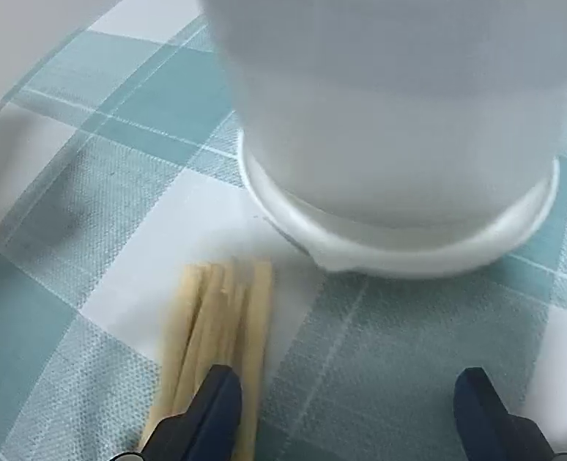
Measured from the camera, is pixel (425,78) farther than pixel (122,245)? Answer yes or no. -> No.
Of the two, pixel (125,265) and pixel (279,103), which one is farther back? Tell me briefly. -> It's pixel (125,265).
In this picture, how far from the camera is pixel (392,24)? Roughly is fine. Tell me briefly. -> Around 6 cm.
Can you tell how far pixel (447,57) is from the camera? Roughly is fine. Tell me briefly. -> About 7 cm from the camera.
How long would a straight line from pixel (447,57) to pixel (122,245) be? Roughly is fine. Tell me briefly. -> It's about 12 cm.
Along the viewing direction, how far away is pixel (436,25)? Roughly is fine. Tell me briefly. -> It's roughly 6 cm from the lens.
